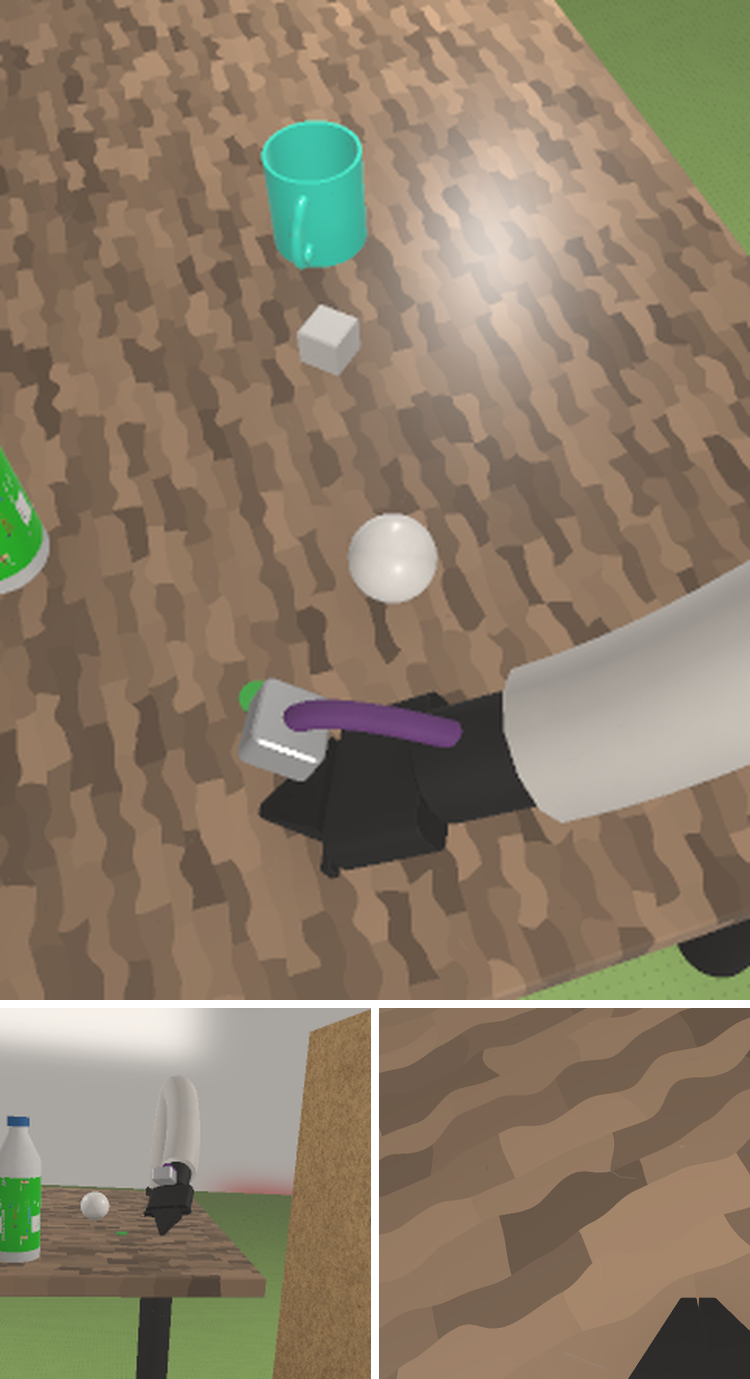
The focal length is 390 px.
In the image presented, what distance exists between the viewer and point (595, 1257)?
103 millimetres

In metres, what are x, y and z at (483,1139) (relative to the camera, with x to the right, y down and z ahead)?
(-0.025, -0.017, 0.137)

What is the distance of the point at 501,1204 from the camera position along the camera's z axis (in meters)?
0.122

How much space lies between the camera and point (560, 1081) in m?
0.137

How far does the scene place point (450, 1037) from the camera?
16.9 centimetres

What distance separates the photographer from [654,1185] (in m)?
0.106

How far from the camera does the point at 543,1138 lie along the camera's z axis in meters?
0.128

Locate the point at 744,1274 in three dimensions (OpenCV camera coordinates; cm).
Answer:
(4.2, 1.9, 8.6)

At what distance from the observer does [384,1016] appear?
193mm

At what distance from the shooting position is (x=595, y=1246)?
10.4 cm

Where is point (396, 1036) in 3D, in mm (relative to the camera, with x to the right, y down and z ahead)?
(-66, -64, 182)

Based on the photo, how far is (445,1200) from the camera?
0.429 ft

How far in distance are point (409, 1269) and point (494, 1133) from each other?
1.90 inches
